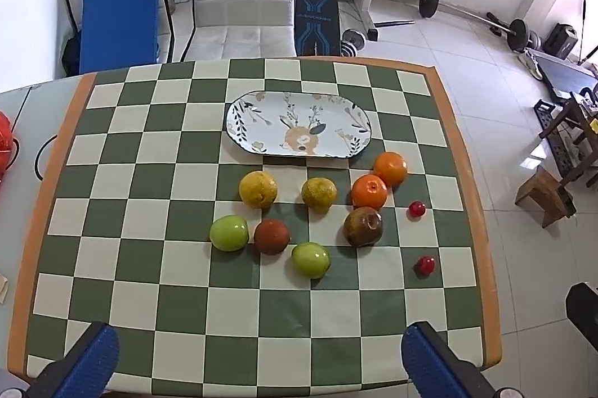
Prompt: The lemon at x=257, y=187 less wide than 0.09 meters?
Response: Yes

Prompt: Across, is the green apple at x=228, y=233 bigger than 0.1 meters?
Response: No

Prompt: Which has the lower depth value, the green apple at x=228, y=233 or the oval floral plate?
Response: The green apple is the nearer one.

